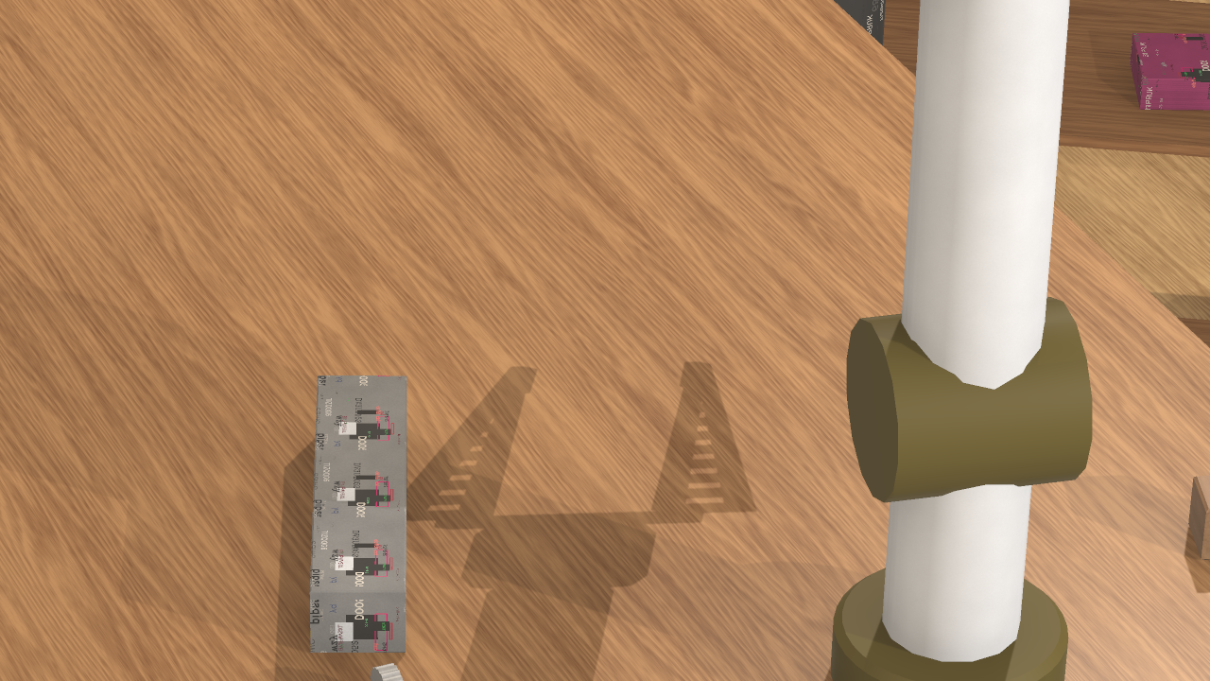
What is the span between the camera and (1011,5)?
208.4cm

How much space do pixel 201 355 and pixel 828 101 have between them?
444mm

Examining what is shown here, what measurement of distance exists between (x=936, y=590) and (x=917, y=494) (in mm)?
62

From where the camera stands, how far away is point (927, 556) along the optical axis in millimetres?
2242

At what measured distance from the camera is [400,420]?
2428mm

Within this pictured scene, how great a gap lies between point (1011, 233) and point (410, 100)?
2.299 ft

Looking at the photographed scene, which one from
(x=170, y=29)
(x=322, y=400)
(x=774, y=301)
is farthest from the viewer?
(x=170, y=29)

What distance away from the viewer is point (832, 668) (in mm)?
2306

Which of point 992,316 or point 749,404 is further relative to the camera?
point 749,404

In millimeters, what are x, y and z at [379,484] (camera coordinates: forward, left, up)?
(2380, 112, -71)

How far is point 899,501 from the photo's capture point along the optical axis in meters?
2.243

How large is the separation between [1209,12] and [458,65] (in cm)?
131.5

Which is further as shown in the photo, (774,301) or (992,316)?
(774,301)

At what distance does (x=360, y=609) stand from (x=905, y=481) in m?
0.287

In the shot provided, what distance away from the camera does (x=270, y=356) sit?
2.544 m

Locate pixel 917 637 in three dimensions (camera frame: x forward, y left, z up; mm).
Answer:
(2268, -148, -140)

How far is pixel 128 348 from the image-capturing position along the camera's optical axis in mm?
2547

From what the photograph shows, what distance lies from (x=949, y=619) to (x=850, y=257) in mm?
423

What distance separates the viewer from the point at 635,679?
2311mm

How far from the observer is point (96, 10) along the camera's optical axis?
112.49 inches

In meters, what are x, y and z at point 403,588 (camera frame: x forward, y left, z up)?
(2.306, 0.097, -0.119)

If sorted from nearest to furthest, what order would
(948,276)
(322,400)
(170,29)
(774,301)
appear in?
(948,276) → (322,400) → (774,301) → (170,29)
